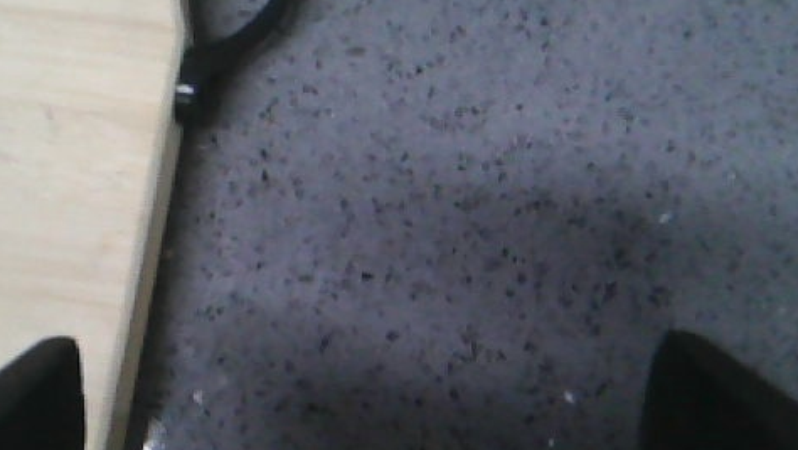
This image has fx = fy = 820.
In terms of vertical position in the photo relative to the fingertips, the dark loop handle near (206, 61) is further up.
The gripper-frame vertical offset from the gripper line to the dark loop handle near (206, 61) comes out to 0.03 m up.
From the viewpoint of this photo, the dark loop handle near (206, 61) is 0.18 m away.
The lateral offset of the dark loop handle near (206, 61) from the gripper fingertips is 0.04 m left.
